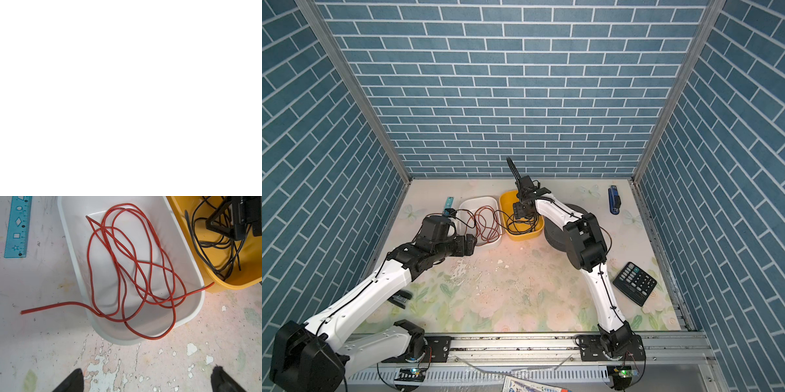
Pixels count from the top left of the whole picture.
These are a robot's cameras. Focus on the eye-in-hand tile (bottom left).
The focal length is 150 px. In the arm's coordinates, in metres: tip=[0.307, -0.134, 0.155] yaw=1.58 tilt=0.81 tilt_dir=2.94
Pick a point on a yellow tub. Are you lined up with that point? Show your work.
Yellow tub: at (261, 259)
Spot straight below the gripper: (124, 354)
Error right in the picture ≈ 0.249 m
Error up in the picture ≈ 0.158 m
Picture right, in the arm's axes = (cos(yaw), sin(yaw)) = (cos(1.58), sin(1.58)) = (-0.009, 1.000)
Picture up, in the arm's axes = (-sin(yaw), cos(yaw)) = (-1.000, -0.009)
Move = error right × picture right + error up × picture up = 0.249 × (-0.009, 1.000) + 0.158 × (-1.000, -0.009) = (-0.160, 0.248) m
New position = tip + move = (0.307, -0.134) + (-0.160, 0.248) = (0.147, 0.114) m
Length of the move = √((-0.160)² + 0.248²) = 0.295 m
Lined up (within 0.02 m)? 0.295 ≥ 0.02, so no
